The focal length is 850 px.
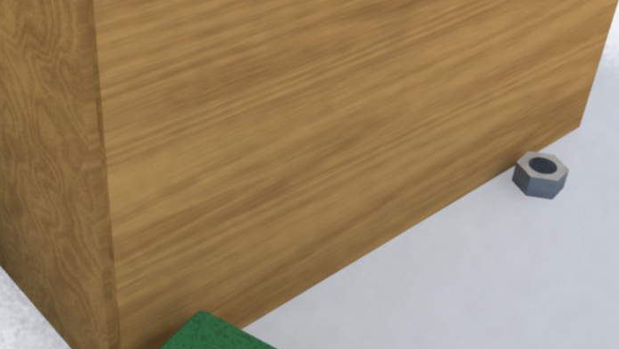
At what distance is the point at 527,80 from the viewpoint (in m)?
0.466

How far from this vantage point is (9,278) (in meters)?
0.404

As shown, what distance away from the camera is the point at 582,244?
45.6cm

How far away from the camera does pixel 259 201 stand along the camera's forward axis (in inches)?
13.84

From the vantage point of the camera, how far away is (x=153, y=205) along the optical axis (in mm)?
308

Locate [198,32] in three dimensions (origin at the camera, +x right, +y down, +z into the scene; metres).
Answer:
(-0.037, -0.047, 0.282)

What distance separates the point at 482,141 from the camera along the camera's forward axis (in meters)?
0.466

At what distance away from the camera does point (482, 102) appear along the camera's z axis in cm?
44.3

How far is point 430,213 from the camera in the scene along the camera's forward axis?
1.525 ft

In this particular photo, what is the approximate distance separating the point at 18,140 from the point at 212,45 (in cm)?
9.3

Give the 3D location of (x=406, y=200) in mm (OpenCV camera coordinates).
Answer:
(50, 13, 438)

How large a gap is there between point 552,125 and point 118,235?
1.015 ft

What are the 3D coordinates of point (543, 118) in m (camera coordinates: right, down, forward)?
(0.138, -0.033, 0.505)

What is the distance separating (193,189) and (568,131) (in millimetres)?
305

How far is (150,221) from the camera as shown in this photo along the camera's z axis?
0.311 meters

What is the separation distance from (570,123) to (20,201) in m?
0.341

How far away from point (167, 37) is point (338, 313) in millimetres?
179
